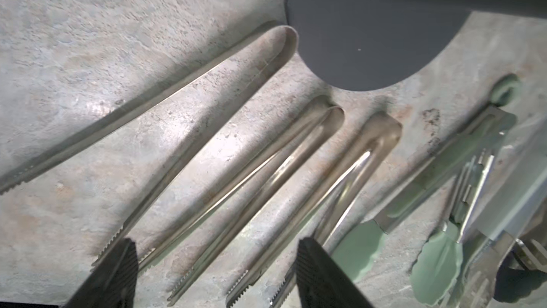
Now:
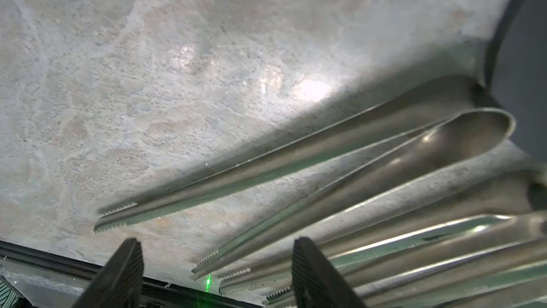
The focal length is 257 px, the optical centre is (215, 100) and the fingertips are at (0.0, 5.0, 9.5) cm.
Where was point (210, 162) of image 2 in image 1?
[120, 102]
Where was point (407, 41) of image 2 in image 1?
out of view
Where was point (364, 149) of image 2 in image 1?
[234, 81]
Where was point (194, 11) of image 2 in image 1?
out of view
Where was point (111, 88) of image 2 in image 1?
[36, 17]
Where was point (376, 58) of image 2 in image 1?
[231, 5]
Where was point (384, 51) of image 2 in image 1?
[235, 0]
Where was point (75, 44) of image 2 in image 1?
out of view
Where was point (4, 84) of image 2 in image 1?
out of view
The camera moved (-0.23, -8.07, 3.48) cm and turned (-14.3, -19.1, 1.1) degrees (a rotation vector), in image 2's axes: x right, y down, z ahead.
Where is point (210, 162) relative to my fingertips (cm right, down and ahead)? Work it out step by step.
Match in image 1: (120, 102)
Lens distortion: small
Corrected for the turn = (120, 102) rotated by (14.3, 19.1, -1.1) degrees = (208, 39)
Parallax in y = 39 - 162 = -123 px
Pixels from centre = 39 - 100 = -61 px
Depth = (focal length * move down - pixels from centre * move ahead) / parallax = (257 * (-8.07) - (-61) * 3.48) / (-123) = (-2073.99 - (-212.28)) / (-123) = -1861.71 / (-123) = 15.1 cm
Right of the camera ≈ -0.3 cm
Down from the camera ≈ 3.4 cm
From the fingertips = (right, down, depth) - fingertips = (-0.3, 3.4, 15.1) - (0.0, 5.0, 9.5) = (-0.3, -1.6, 5.6) cm
Between the fingers? no
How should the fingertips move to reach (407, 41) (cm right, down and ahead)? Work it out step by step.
Match in image 1: out of view, so can't triangulate
Estimated depth ≈ 9.3 cm
Right of the camera = (x - centre x) * depth / focal length = (407 - 215) * 9.3 / 257 = 6.9 cm
Down from the camera = (y - centre y) * depth / focal length = (41 - 100) * 9.3 / 257 = -2.1 cm
From the fingertips = (right, down, depth) - fingertips = (6.9, -2.1, 9.3) - (0.0, 5.0, 9.5) = (6.9, -7.1, -0.2) cm
Between the fingers? no
